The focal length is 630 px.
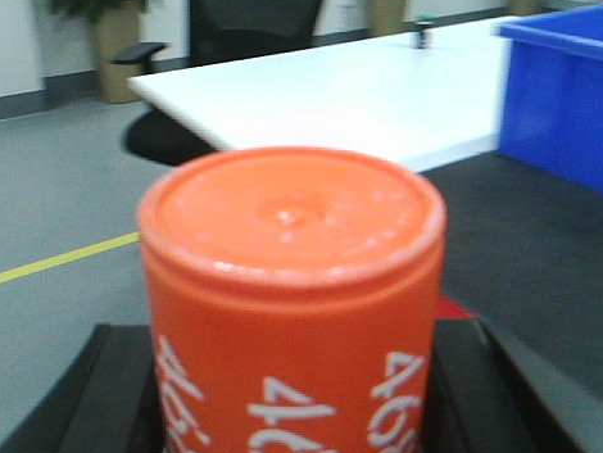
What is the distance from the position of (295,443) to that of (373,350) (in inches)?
0.67

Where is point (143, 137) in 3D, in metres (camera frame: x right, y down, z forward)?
(-0.432, -0.243, 1.709)

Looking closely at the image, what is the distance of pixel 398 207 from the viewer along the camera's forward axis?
3.65 inches

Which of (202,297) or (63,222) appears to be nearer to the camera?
(202,297)

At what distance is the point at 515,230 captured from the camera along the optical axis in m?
0.692

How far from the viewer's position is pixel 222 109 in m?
1.157

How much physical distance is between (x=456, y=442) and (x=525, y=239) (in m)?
0.625

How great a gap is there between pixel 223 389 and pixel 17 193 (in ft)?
8.572

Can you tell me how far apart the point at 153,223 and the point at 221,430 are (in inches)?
1.18

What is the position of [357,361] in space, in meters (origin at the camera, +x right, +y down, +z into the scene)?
(0.007, 0.017, 0.083)

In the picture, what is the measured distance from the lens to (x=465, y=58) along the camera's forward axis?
4.800 ft

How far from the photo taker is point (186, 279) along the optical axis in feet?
0.263

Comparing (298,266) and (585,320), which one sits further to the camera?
(585,320)

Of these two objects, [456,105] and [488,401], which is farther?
[456,105]

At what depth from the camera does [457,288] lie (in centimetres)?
60.6

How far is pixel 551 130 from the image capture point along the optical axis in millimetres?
796

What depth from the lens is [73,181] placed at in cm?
254.4
